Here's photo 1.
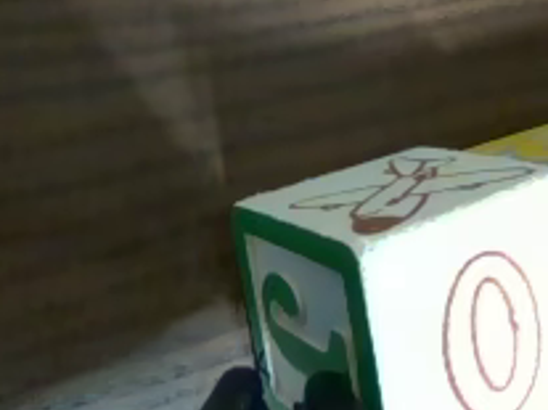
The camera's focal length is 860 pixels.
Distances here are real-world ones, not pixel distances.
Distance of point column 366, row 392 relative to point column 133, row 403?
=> approx. 33 millimetres
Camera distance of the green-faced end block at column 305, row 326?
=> approx. 98 millimetres
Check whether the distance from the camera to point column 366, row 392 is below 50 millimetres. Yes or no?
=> no
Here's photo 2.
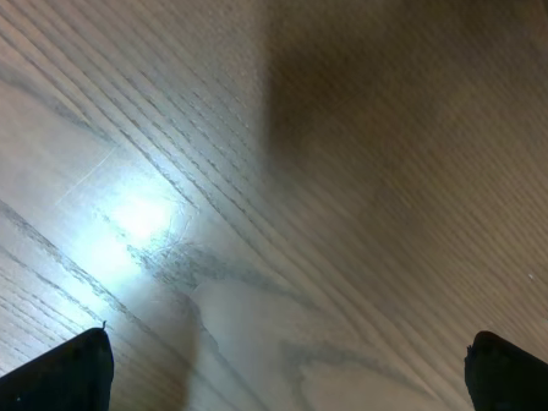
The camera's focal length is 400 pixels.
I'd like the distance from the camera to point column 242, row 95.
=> approx. 199 millimetres
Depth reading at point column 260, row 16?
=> approx. 189 millimetres
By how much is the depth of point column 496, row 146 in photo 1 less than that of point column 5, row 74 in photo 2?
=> 65 millimetres
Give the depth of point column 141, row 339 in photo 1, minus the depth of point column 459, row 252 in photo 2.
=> -118 millimetres
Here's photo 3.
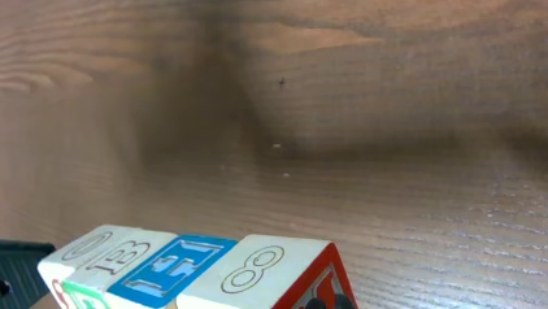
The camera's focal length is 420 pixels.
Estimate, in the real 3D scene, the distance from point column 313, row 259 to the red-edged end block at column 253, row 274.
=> approx. 15 millimetres
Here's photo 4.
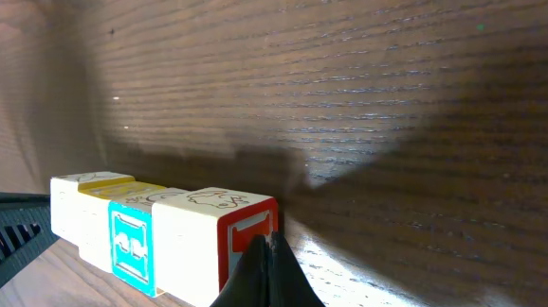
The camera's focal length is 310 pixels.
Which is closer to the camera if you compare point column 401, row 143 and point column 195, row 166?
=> point column 401, row 143
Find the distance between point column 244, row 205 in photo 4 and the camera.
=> approx. 96 millimetres
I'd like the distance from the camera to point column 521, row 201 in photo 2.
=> approx. 219 millimetres
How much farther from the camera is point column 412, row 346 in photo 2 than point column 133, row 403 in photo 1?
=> 133 millimetres
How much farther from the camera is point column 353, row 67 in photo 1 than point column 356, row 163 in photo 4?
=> 22 millimetres
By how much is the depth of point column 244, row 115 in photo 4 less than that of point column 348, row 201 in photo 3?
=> 84 millimetres
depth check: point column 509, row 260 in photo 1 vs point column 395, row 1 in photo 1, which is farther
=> point column 395, row 1 in photo 1
